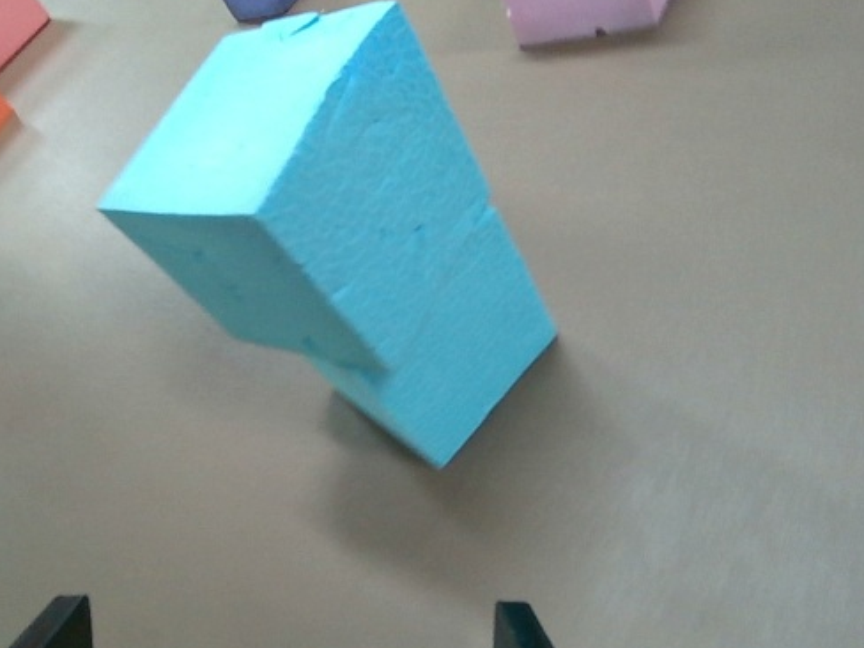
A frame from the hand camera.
> what in-plane offset gets the end effector aligned with the free blue block located at (307, 190) in the wrist cam view
Options: right by 0 cm and up by 10 cm | right by 0 cm and down by 10 cm
right by 0 cm and up by 10 cm
